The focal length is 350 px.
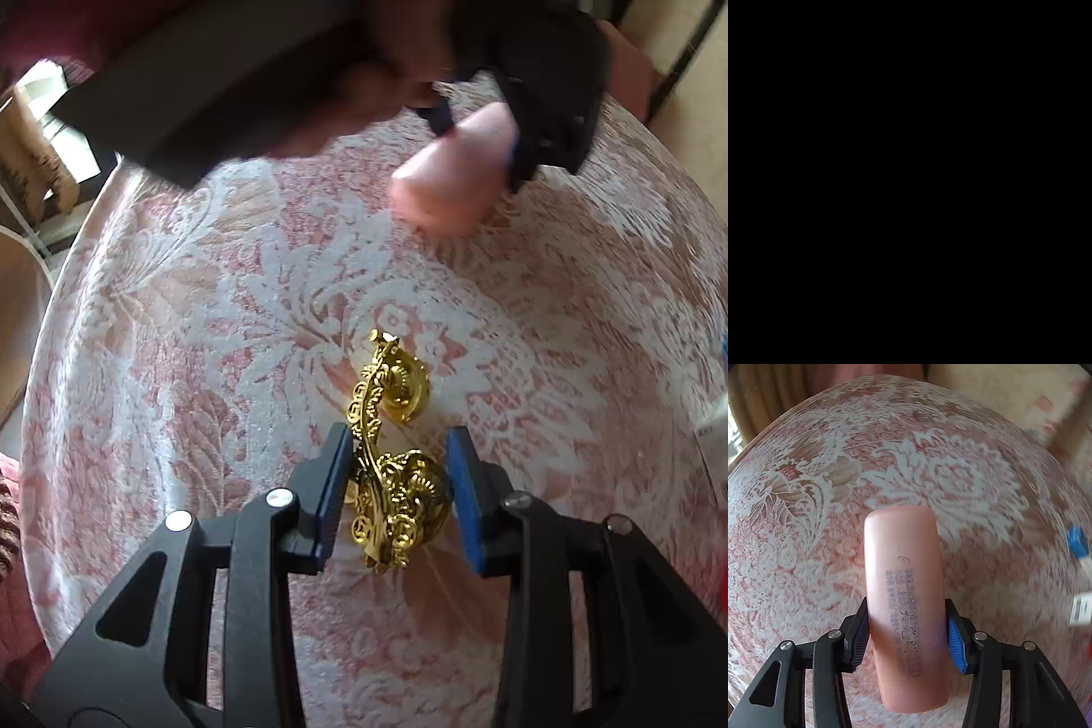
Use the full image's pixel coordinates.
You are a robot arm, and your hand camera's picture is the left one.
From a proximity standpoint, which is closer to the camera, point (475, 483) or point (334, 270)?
point (475, 483)

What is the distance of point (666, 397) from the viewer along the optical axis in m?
0.127

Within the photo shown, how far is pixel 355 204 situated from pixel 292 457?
12.1 centimetres

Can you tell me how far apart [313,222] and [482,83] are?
273mm

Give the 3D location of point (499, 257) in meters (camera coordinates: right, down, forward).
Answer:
(0.065, -0.052, 0.151)

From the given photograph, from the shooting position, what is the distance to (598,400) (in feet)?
0.406

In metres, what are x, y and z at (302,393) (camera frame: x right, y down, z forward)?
(-0.022, 0.010, 0.120)

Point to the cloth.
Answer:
(228, 313)

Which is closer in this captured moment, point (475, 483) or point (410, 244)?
point (475, 483)

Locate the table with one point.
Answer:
(693, 234)

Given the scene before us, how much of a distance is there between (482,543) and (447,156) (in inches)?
6.61

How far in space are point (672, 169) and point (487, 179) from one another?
1.203ft

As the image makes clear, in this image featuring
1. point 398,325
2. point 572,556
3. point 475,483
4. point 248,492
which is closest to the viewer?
point 572,556

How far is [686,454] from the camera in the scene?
114mm

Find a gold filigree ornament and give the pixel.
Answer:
(404, 485)

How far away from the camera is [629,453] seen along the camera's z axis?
114 millimetres

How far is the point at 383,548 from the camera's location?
0.092 meters

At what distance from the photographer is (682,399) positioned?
0.416 feet

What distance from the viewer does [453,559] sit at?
0.100 metres

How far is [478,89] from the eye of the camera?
0.780 ft
